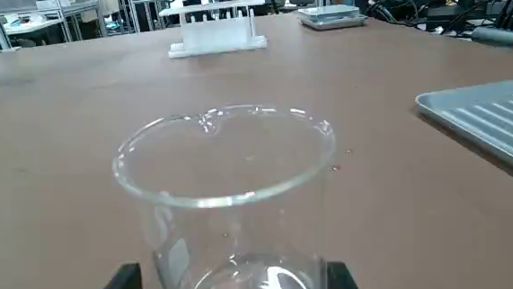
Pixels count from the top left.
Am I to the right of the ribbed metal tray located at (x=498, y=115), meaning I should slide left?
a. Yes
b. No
b.
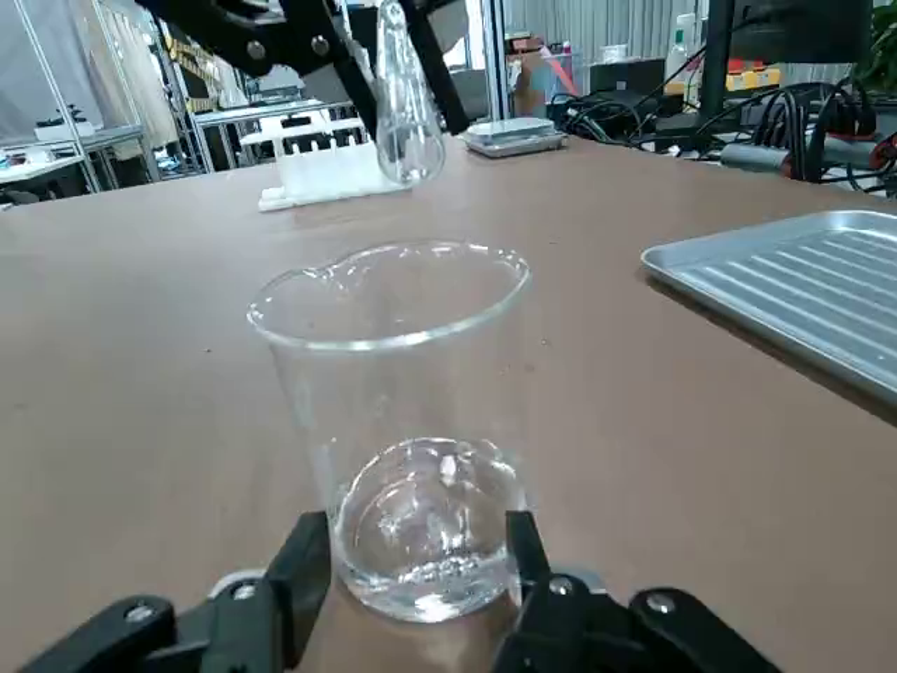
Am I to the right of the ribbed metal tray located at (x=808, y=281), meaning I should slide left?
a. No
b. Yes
a.
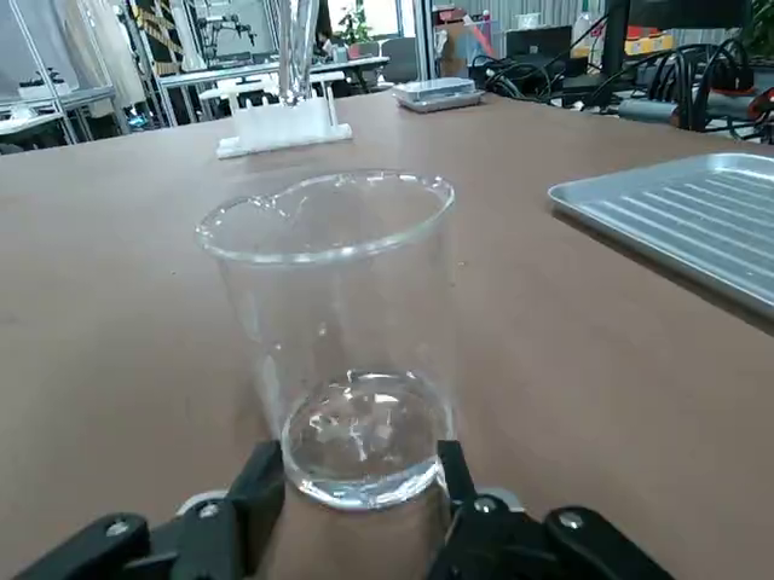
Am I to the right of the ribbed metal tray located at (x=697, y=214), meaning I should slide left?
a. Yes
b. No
b.
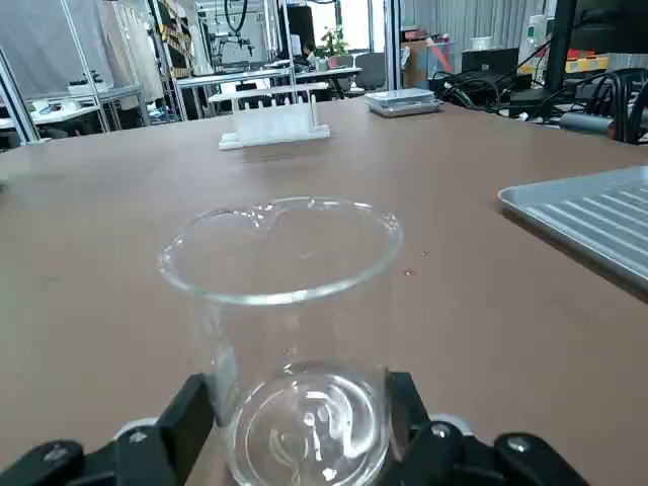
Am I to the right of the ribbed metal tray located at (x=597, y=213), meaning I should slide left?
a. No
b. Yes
a.
